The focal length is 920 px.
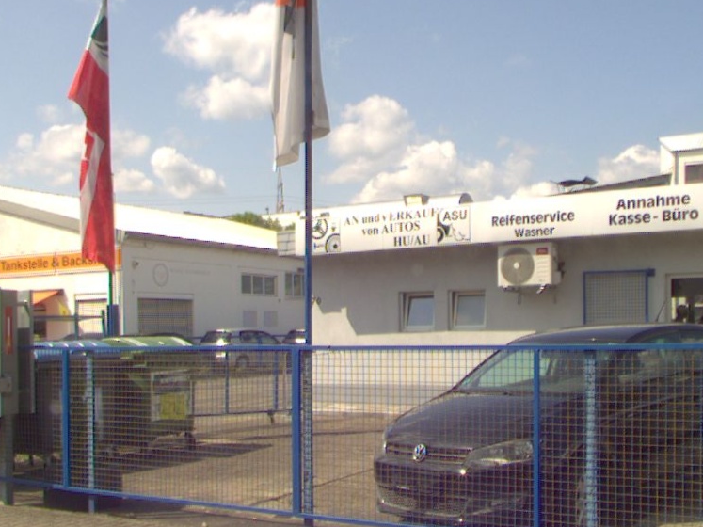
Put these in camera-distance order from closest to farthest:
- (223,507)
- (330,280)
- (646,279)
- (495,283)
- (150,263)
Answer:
(223,507), (646,279), (495,283), (330,280), (150,263)

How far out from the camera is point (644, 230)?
13.7m

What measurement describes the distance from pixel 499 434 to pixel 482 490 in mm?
346

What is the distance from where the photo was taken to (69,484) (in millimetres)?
7346

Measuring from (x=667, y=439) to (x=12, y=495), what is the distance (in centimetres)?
568

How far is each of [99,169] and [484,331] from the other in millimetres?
6766

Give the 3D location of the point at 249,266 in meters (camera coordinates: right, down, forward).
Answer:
(-3.94, 0.14, 35.89)

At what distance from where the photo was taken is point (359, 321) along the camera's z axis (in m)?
16.9

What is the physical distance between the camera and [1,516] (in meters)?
7.04

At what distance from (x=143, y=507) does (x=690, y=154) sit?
74167mm

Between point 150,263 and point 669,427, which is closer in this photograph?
point 669,427

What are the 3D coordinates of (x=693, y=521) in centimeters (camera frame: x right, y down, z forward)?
(247, 180, 658)

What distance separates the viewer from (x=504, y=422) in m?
5.53

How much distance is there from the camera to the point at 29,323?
7878 mm

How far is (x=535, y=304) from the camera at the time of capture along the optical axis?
599 inches

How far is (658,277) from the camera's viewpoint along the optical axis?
14.2 metres

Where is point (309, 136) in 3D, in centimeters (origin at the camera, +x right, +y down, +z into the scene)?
(-29, -82, 638)

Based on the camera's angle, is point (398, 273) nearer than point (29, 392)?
No

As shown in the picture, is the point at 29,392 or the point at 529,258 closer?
the point at 29,392

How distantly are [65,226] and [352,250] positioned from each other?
1818 centimetres

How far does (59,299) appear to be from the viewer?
3150 cm

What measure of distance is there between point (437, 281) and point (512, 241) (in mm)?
1855

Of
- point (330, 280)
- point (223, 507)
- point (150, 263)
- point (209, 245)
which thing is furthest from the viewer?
point (209, 245)
